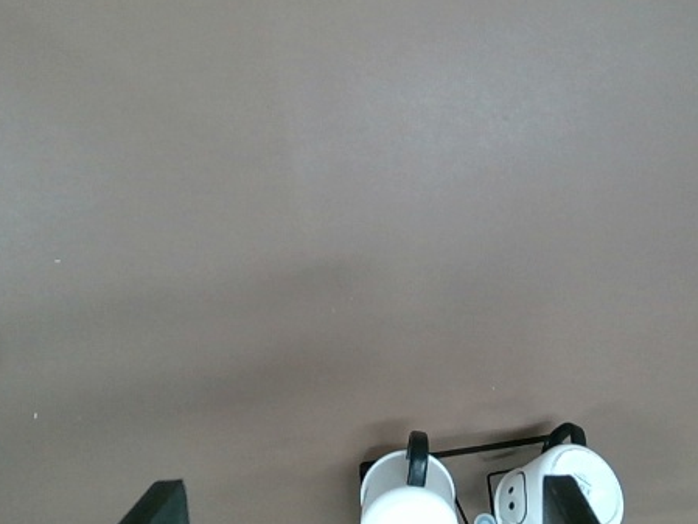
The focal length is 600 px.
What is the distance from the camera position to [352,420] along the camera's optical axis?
2.149 ft

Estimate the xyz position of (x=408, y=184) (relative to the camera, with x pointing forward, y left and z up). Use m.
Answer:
(0.616, -0.061, 0.080)

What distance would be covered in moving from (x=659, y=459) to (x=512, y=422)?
0.578ft

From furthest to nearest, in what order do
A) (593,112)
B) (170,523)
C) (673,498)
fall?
(673,498) > (593,112) > (170,523)

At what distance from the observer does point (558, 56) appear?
58.9 centimetres

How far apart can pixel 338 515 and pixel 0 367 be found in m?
0.394

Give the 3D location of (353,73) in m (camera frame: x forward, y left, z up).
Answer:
(0.603, -0.005, 0.188)

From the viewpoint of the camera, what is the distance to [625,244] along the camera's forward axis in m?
0.611

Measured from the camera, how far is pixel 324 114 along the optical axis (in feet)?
2.004

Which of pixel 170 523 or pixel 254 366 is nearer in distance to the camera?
pixel 170 523

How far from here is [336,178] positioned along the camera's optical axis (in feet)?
2.031

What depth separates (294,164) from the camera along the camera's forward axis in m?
0.620

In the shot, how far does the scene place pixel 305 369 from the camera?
2.131 feet

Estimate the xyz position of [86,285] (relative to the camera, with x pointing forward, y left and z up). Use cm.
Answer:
(64.9, 27.1, -2.4)

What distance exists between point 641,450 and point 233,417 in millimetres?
452

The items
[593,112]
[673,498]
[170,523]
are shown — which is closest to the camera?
[170,523]

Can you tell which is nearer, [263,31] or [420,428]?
[263,31]

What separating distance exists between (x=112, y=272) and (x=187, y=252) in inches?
3.17

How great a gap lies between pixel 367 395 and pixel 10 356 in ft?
1.243

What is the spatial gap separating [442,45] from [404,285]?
24.5 cm

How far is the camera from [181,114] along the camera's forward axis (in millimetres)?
619

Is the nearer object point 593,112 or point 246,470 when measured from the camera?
point 593,112

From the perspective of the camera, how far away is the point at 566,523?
0.395 ft
